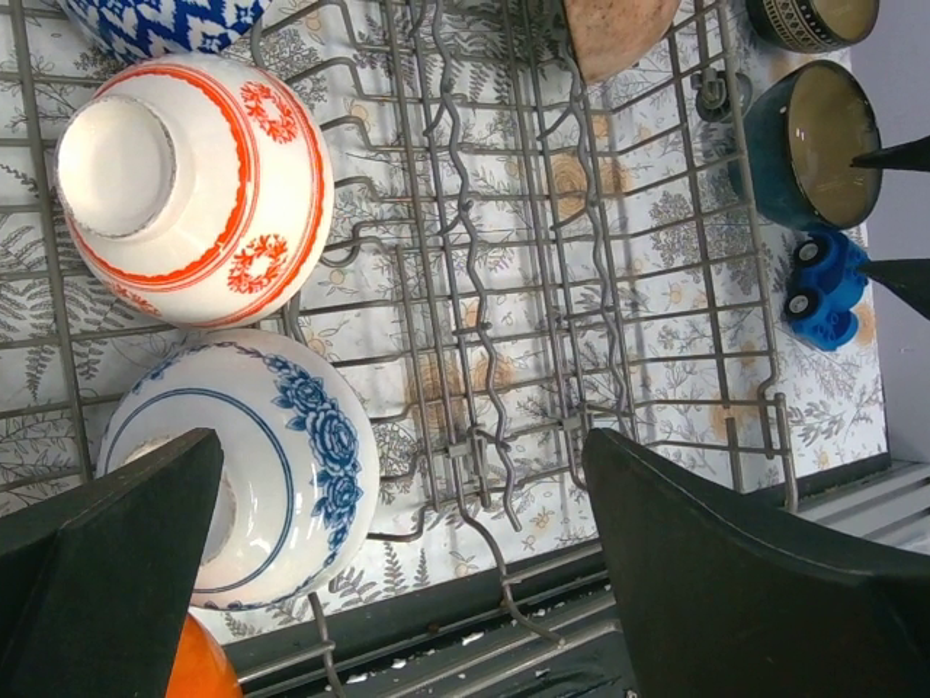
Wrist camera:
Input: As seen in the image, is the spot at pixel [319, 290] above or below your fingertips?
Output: above
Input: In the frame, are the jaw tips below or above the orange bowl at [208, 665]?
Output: above
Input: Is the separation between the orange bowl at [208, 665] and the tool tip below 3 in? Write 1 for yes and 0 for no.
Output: 0
